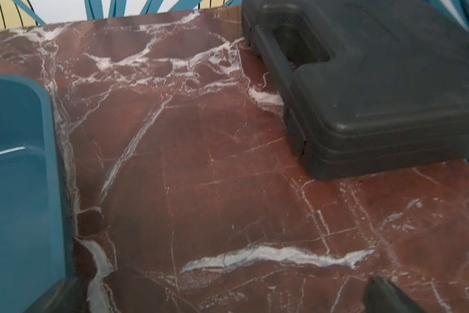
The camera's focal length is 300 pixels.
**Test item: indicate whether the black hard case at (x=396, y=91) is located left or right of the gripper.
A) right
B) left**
A)

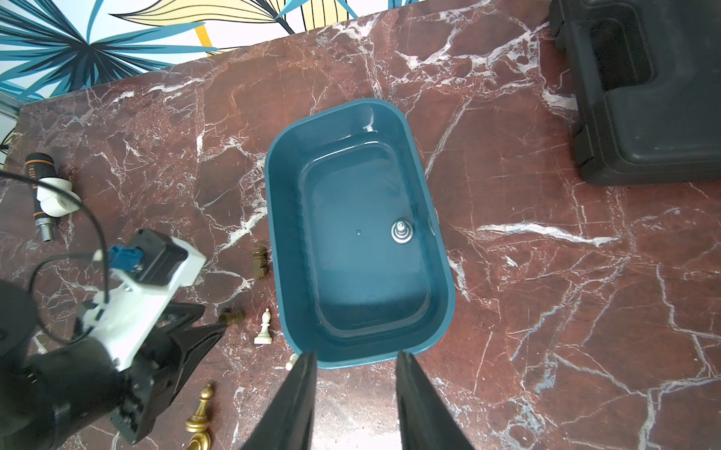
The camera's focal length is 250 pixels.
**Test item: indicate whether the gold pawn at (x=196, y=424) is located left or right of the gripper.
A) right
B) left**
B)

